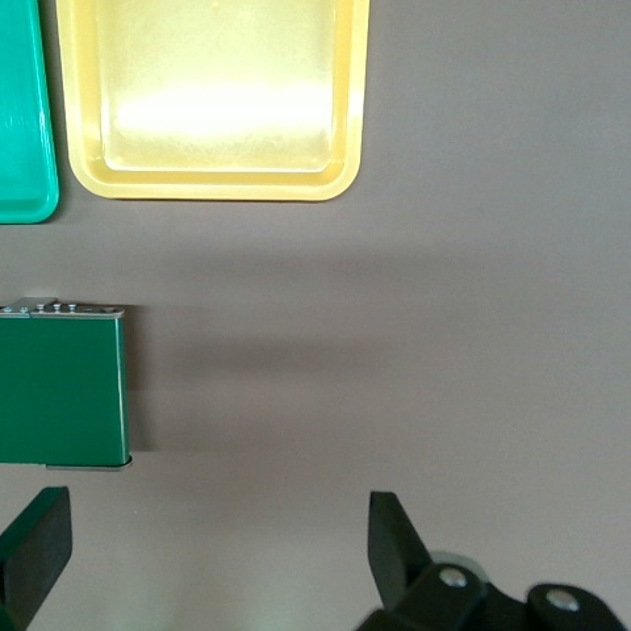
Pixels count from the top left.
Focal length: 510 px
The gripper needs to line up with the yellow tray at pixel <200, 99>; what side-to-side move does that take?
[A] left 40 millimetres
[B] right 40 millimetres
A
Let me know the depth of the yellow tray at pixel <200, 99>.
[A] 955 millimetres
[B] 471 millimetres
B
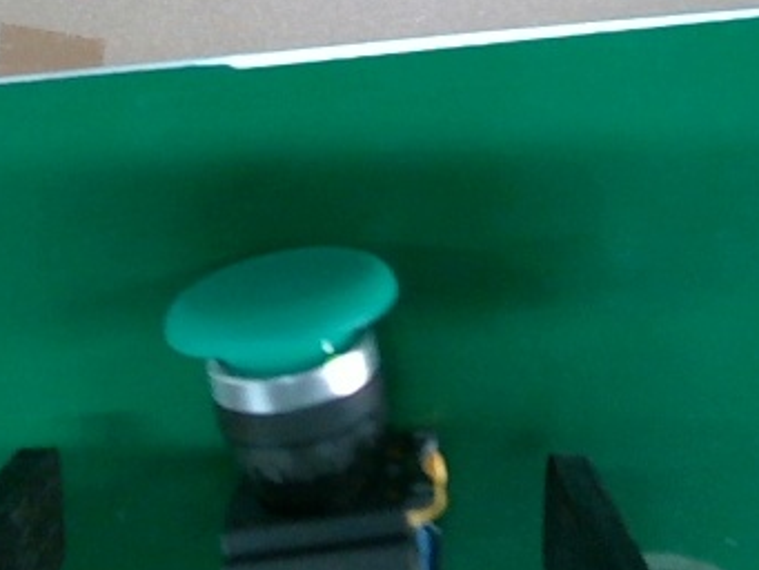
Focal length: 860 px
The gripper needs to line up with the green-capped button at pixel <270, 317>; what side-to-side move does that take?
Left 5 millimetres.
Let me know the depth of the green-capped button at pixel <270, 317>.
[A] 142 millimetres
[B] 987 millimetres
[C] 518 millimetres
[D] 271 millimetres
A
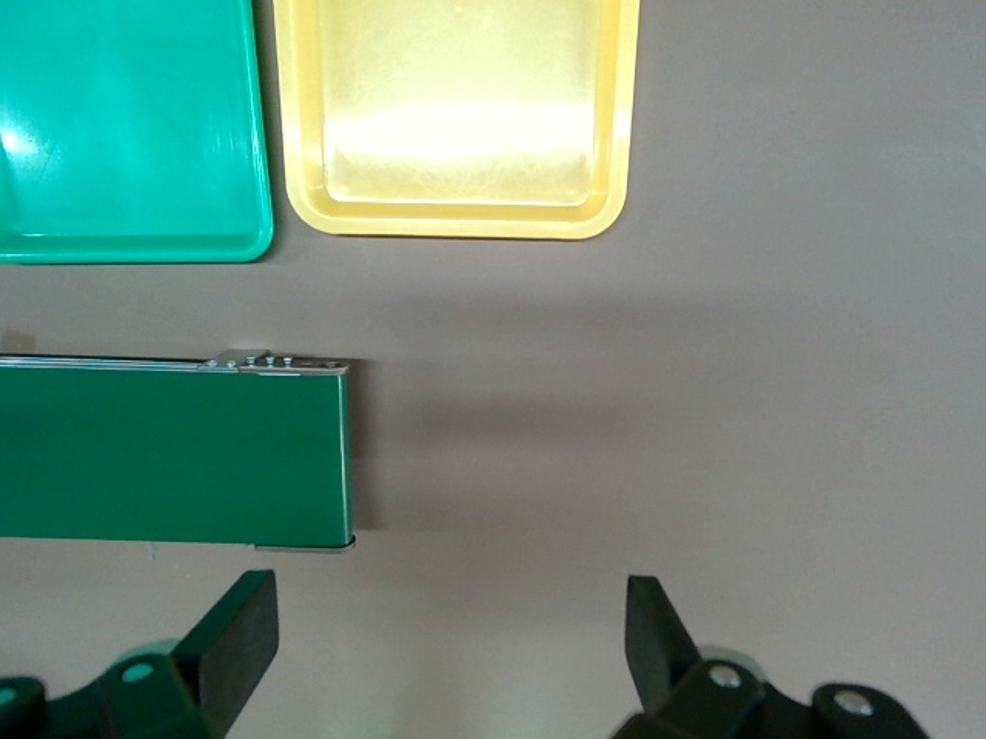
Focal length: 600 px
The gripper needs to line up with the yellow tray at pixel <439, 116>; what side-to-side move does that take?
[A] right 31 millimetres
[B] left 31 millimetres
B
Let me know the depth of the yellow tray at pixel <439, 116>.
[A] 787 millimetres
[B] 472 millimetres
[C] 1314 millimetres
B
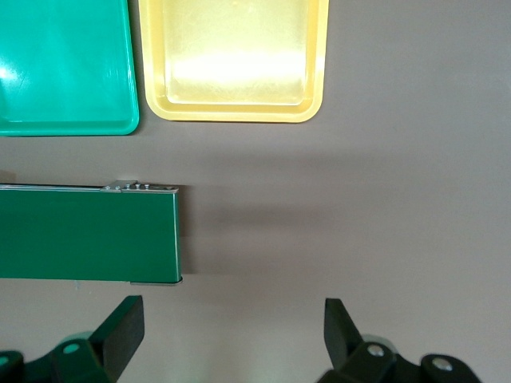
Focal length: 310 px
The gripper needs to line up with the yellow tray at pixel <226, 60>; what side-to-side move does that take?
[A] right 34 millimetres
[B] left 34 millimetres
B
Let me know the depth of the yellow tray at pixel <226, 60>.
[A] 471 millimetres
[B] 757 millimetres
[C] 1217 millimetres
A
